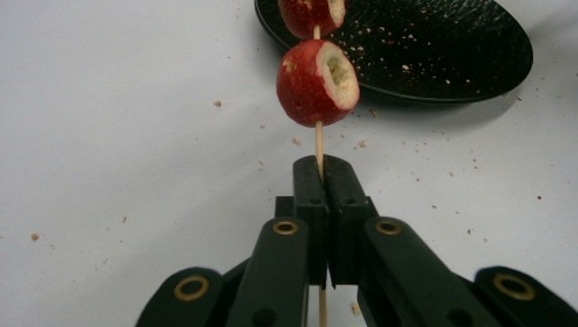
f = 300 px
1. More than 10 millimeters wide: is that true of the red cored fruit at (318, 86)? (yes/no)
yes
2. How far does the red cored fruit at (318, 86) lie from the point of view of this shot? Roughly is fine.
I'd estimate 82 millimeters.
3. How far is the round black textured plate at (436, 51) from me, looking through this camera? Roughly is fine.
About 223 millimeters from the camera.
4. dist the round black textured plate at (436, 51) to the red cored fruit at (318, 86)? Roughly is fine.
My estimate is 186 millimeters.
